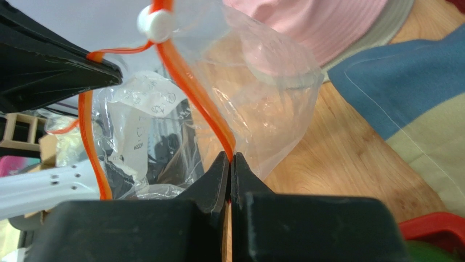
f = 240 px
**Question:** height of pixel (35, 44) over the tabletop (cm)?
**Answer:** 31.4

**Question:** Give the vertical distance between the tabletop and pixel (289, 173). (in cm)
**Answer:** 0.0

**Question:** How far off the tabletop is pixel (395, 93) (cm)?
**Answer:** 9.3

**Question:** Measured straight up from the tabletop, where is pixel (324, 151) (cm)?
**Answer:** 0.0

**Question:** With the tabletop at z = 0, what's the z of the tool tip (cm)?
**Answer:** 22.6

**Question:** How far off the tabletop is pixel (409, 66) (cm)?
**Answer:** 10.8

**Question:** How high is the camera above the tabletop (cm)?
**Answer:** 34.7

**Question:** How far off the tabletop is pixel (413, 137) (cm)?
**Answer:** 7.9

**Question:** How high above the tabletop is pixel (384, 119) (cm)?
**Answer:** 7.7

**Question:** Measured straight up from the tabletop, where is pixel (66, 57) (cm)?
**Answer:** 29.5

